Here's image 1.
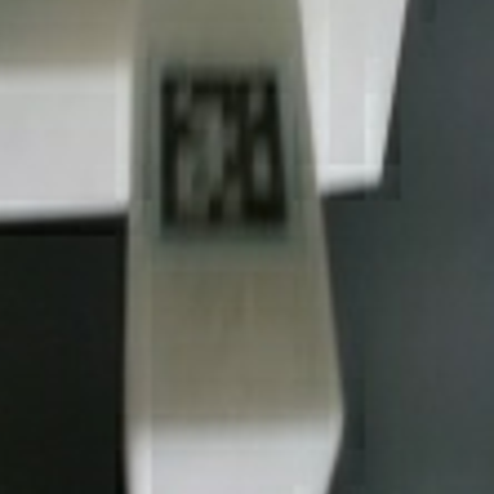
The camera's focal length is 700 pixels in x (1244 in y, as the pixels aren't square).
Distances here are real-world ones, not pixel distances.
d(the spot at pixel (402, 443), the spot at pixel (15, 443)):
152 millimeters.
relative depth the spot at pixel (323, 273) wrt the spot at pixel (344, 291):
-137 millimeters.
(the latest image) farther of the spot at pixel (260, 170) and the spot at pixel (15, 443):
The spot at pixel (15, 443).
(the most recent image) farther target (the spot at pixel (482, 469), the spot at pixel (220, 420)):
The spot at pixel (482, 469).
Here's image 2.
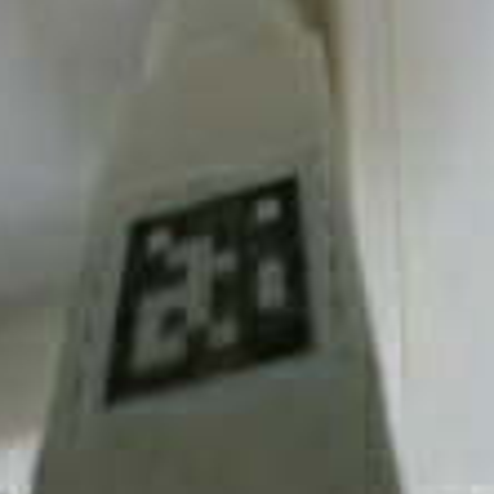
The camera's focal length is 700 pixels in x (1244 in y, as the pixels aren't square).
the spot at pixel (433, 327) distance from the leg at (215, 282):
56 millimeters.
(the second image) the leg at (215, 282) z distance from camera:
73 millimeters.
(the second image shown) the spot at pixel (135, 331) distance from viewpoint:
71 millimeters.
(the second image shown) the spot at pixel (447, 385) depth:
120 millimeters.
